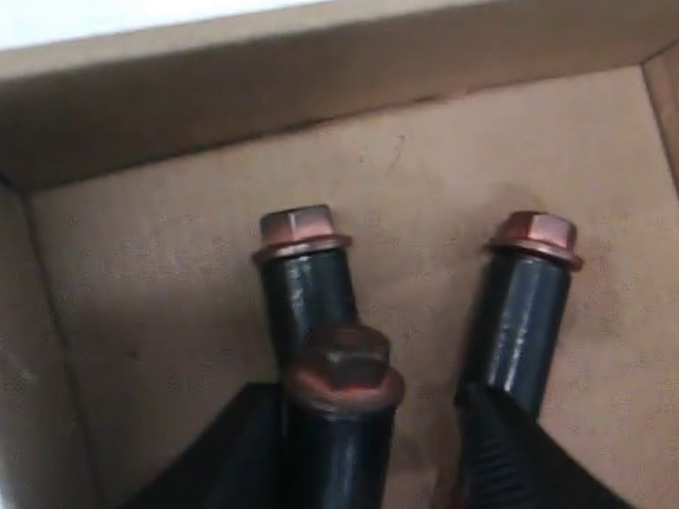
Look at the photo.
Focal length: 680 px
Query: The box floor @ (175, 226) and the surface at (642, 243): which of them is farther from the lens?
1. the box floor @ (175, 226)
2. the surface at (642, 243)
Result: 2
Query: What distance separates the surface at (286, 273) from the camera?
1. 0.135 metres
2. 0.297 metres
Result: 1
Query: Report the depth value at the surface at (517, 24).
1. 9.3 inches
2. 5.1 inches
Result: 2
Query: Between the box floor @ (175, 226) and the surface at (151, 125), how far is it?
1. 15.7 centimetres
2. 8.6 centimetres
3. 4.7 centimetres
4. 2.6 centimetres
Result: 4
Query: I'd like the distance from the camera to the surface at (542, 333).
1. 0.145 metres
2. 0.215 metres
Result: 1
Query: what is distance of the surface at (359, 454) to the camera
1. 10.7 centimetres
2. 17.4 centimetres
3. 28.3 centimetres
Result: 1
